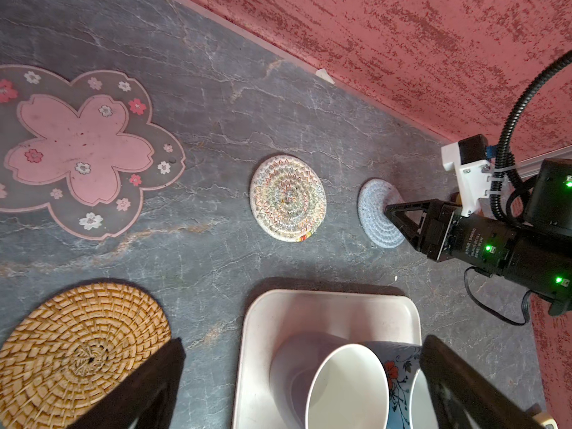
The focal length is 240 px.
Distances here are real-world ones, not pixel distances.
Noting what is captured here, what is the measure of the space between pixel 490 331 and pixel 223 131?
1.923ft

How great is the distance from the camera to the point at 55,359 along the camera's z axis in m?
0.194

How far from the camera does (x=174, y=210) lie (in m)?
0.251

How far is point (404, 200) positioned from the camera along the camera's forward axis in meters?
0.410

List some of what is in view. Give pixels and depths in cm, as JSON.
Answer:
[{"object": "pink flower coaster", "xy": [73, 148], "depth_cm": 22.5}]

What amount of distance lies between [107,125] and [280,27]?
259 mm

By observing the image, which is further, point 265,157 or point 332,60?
point 332,60

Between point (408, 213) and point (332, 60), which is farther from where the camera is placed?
point (332, 60)

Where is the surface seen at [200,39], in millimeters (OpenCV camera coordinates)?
(-104, -200, 302)

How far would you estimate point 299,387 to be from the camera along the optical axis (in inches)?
7.73

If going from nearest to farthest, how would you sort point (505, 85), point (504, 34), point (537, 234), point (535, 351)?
point (537, 234) → point (504, 34) → point (505, 85) → point (535, 351)

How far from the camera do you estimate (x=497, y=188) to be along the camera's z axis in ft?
0.873

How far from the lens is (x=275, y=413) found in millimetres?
252

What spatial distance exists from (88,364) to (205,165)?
0.188m

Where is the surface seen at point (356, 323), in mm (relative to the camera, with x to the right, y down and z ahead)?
(94, 135, 315)

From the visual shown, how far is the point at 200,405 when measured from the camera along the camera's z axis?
229mm

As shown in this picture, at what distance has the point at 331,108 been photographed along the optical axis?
376 millimetres

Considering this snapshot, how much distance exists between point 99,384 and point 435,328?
0.435 meters
